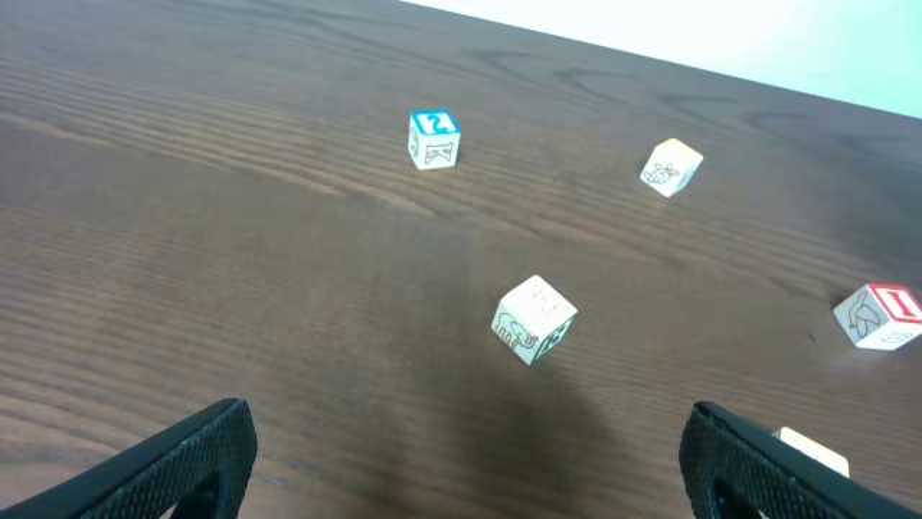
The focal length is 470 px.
[request] How far is the fingertip position from the cube located at <533, 319>? (Unit: cm) Digits only.
[reply] 14.3
